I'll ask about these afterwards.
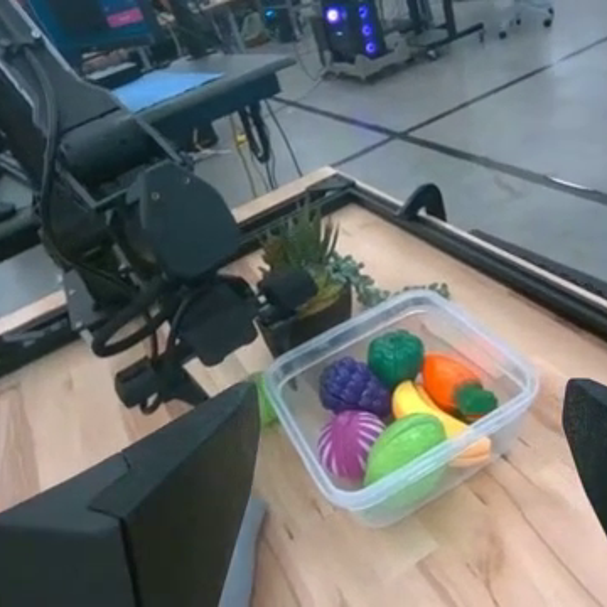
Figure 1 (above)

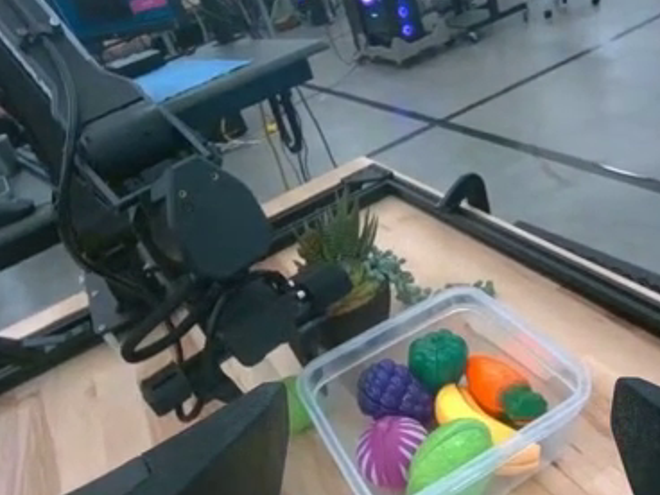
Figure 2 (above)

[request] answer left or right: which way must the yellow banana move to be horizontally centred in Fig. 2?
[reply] Left
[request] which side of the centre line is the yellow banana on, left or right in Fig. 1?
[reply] Right
